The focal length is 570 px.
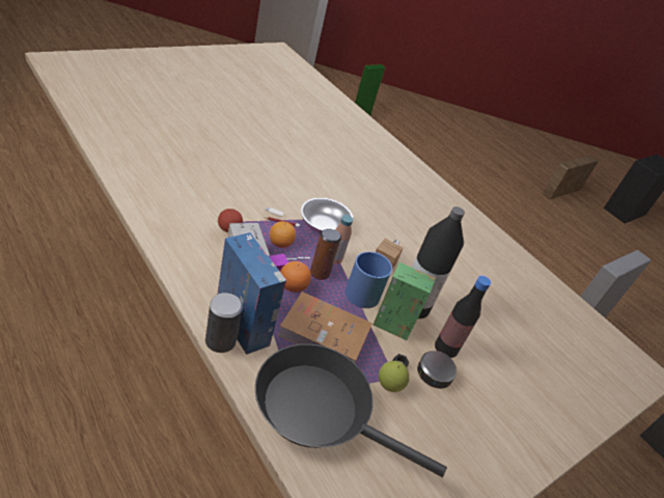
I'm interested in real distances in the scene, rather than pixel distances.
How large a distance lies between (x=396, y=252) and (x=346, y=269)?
0.464 feet

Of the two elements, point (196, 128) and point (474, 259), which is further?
point (196, 128)

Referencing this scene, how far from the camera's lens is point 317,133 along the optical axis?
78.46 inches

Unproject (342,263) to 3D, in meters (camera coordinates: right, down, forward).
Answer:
(0.029, 0.037, 1.510)

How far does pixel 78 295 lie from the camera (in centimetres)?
231.1

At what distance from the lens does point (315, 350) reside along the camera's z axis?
122.2 centimetres

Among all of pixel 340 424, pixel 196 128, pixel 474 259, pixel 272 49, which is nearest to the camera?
pixel 340 424

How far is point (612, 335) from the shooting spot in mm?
1540

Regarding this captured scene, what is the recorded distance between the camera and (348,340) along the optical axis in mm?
1265

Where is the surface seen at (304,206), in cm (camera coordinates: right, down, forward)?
(-7.7, -11.8, 160.2)

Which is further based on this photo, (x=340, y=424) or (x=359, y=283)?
(x=359, y=283)

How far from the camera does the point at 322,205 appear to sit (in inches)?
64.72

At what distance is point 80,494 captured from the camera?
1748 mm

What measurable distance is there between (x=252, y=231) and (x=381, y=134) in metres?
0.88

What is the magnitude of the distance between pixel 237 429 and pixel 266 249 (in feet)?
3.09

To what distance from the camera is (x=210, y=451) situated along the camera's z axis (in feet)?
6.38

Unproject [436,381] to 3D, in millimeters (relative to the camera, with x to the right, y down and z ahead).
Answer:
(228, 289, 1246)

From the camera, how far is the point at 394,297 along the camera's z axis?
4.233 ft

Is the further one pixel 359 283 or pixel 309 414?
pixel 359 283

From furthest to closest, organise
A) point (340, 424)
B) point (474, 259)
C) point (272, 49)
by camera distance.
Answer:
point (272, 49), point (474, 259), point (340, 424)

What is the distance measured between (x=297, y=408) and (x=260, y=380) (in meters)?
0.09

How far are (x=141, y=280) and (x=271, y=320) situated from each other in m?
1.44

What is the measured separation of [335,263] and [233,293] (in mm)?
376
